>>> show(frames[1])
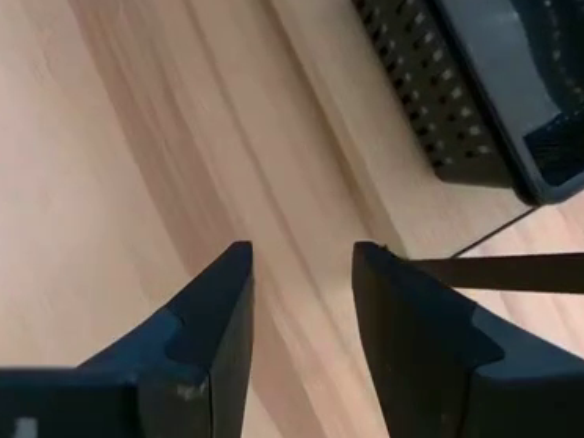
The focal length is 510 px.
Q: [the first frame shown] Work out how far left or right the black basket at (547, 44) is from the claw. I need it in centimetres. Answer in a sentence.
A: My estimate is 12.0 cm right.
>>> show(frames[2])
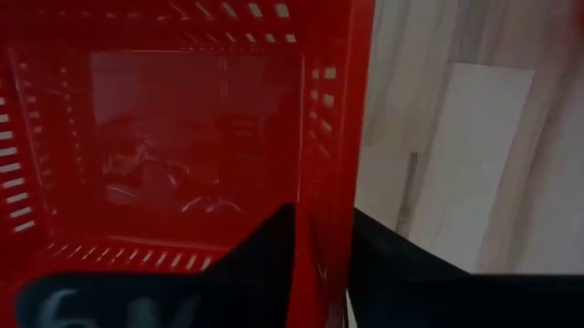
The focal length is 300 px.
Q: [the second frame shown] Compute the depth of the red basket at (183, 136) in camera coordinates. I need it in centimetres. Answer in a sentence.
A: The camera is 16.7 cm from the red basket at (183, 136).
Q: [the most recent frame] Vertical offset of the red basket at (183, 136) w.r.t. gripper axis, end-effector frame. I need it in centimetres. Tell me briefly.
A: Roughly 1.4 cm up.
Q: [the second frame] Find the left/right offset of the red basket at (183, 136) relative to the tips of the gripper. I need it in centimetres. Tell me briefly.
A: Looks like 7.3 cm left.
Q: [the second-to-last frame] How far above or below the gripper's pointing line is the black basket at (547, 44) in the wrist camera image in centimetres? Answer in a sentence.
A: Move 2.9 cm up.
